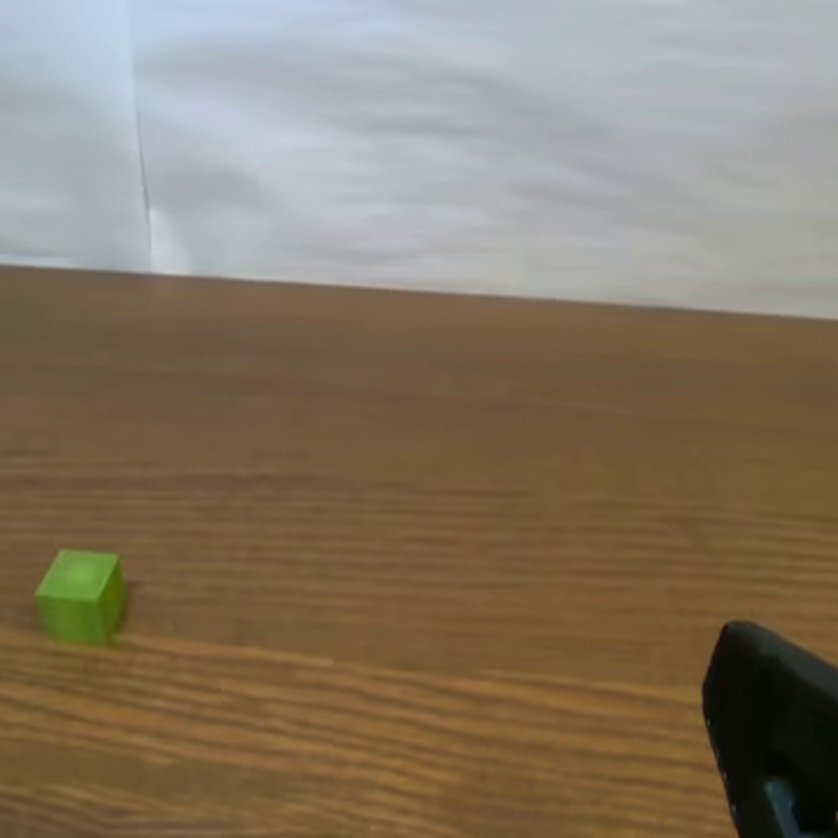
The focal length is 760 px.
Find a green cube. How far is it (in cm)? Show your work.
Location: (80, 592)
Edges: (76, 642), (86, 549)
Apparent size = √((86 - 76)² + (642 - 549)²) = 94 px
True size ≈ 3.8 cm
Distance = focal length × true size / apparent size = 760 × 3.8 / 94 = 30.7 cm
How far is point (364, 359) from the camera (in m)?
0.537
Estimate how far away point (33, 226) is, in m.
0.654
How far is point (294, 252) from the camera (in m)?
0.639
